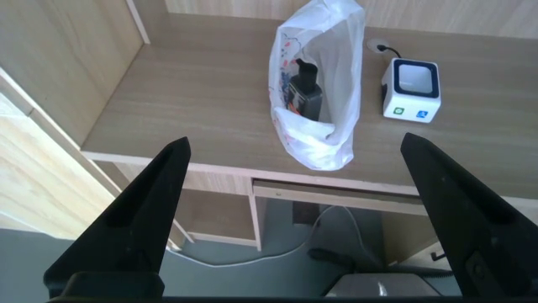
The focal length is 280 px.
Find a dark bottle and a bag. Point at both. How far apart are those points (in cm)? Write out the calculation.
Dark bottle: at (305, 91), depth ~ 47.6 cm
Bag: at (320, 36), depth ~ 62.8 cm
Gap across the image ~ 16.9 cm
Depth gap = 62.8 - 47.6 = 15.2 cm
Total distance = sqrt(gap across the image**2 + depth gap**2) = sqrt(16.9**2 + 15.2**2) = 22.7 cm
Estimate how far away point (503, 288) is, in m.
0.074
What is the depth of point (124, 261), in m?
0.078
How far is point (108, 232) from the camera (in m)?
0.079
